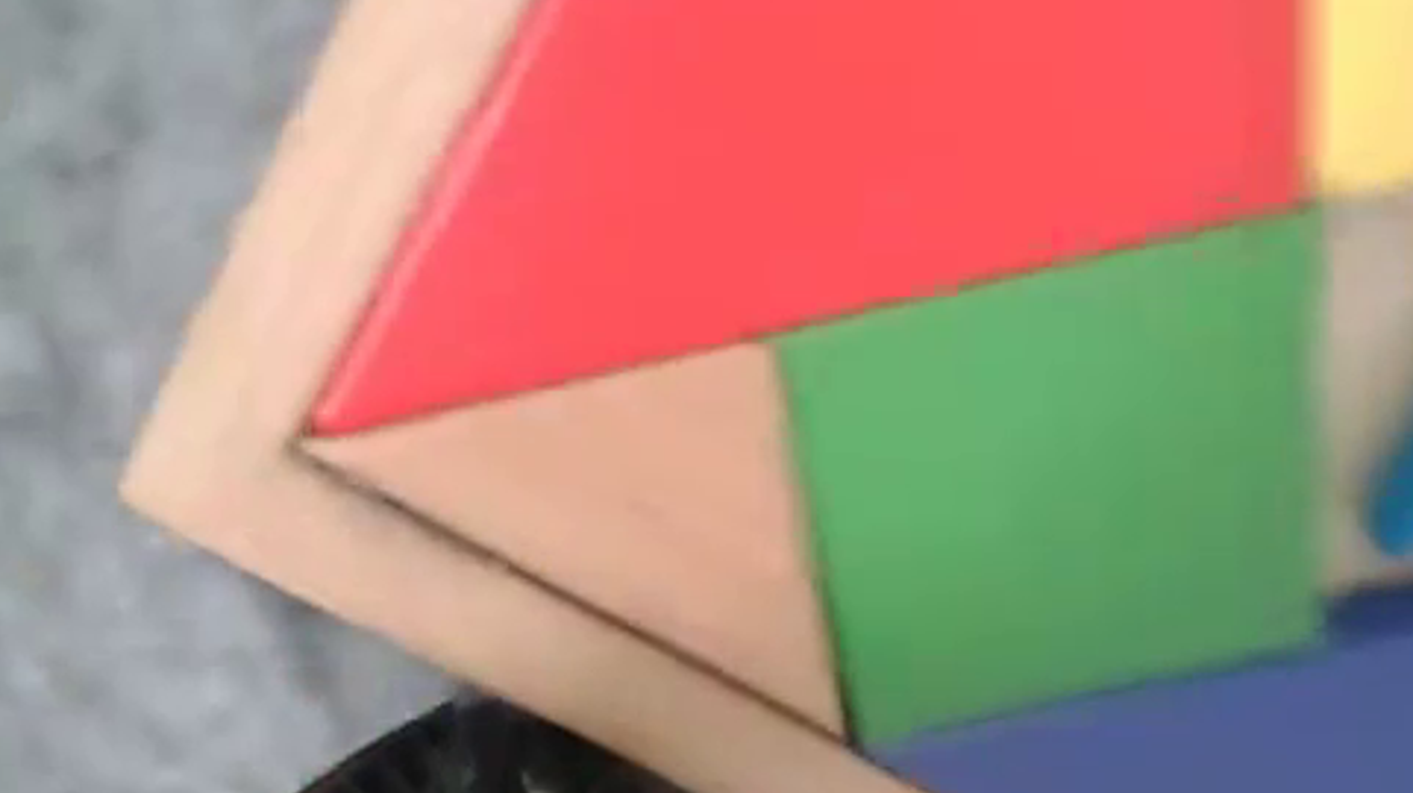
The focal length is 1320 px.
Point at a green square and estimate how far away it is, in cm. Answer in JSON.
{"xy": [1056, 465], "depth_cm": 11.3}
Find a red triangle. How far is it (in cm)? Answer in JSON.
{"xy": [838, 69], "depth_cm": 10.2}
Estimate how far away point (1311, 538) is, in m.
0.116
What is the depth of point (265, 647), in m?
0.119
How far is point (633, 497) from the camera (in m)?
0.115
